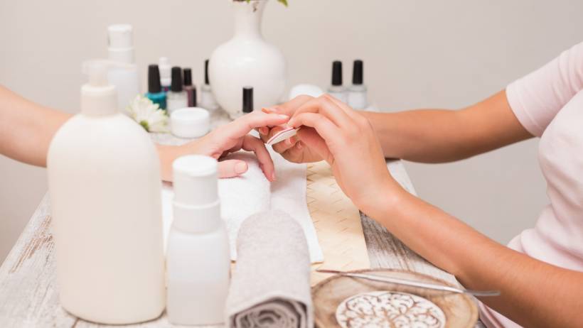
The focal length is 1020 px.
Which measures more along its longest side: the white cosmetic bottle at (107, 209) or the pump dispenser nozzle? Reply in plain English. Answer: Looks like the white cosmetic bottle.
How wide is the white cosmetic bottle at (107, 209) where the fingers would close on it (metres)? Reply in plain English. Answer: Somewhere near 0.087 meters.
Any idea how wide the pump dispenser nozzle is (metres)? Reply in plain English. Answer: That'd be about 0.028 meters.
